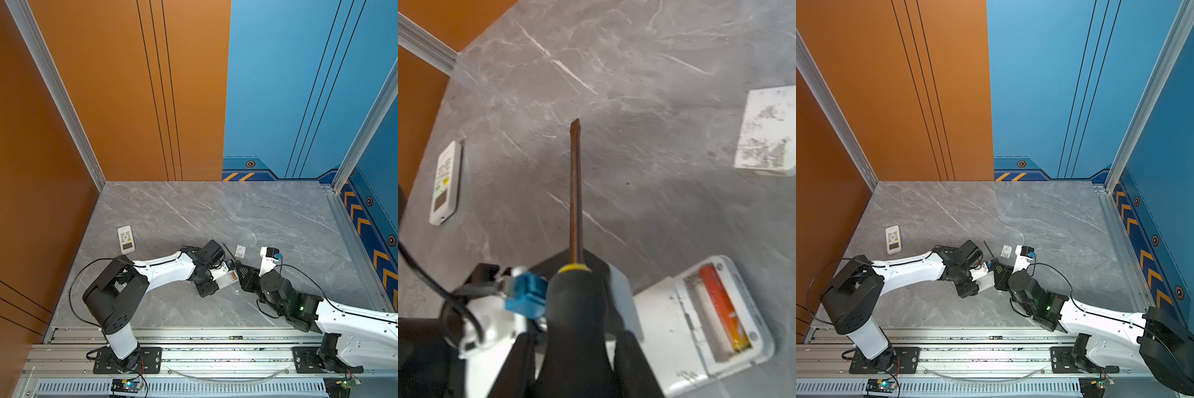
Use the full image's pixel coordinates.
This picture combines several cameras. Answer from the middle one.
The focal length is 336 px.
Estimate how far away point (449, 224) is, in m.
0.504
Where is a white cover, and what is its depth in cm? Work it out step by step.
Pixel: (772, 131)
Edge pixels: (766, 173), (778, 87)
Apparent size = sqrt((778 - 766)^2 + (173 - 87)^2) = 87 px
Real size: about 5.6 cm
Depth = focal length * real size / apparent size = 336 * 5.6 / 87 = 21.6 cm
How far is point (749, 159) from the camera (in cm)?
21.4
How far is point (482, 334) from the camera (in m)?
0.163
